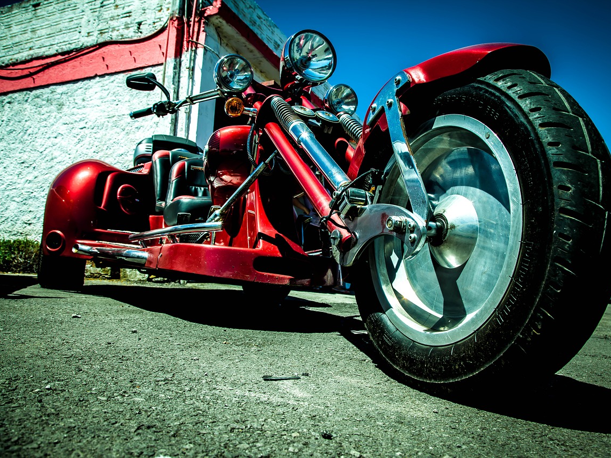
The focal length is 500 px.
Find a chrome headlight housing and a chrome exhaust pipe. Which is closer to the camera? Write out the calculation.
Chrome headlight housing: at (307, 58), depth ≈ 176.7 cm
Chrome exhaust pipe: at (112, 253), depth ≈ 222.7 cm
Depths: 176.7 < 222.7
Answer: chrome headlight housing
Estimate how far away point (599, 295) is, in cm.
100.1
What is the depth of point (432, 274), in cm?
138.0
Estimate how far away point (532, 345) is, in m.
1.004
